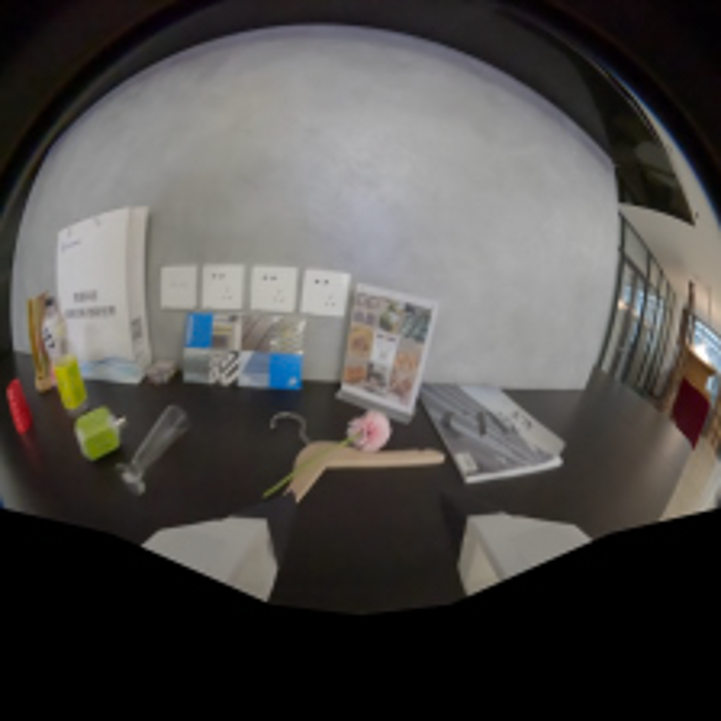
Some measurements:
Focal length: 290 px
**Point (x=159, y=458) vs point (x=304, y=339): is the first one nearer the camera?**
yes

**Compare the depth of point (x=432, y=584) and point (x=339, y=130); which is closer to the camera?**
point (x=432, y=584)

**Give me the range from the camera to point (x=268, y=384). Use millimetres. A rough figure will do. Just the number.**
528

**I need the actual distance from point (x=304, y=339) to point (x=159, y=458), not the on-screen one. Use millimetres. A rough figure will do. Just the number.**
352

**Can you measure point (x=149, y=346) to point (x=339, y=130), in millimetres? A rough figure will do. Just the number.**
594

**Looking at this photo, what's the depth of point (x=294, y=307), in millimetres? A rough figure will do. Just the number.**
519

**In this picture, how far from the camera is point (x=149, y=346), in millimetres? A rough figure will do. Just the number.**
485

